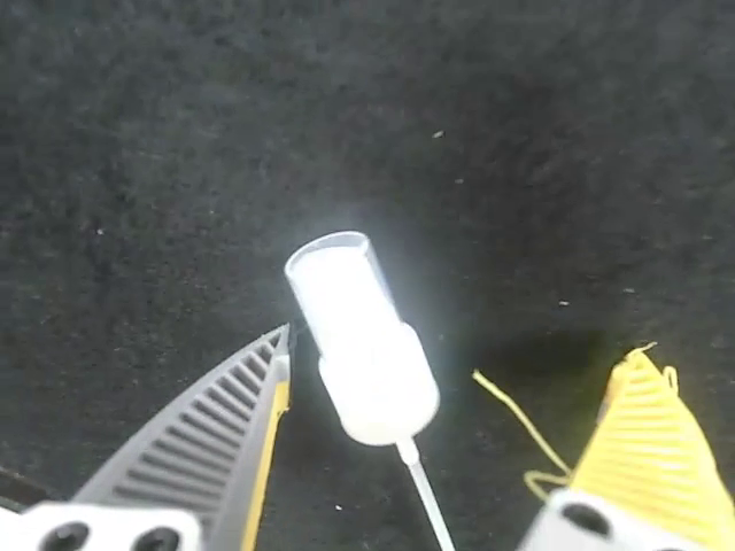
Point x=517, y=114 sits 0.10 m from the camera.
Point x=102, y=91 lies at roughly 0.10 m from the camera.
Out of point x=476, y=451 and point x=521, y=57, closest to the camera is point x=521, y=57.
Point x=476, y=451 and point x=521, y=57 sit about 0.10 m from each other.
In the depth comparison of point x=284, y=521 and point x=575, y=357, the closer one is point x=575, y=357.
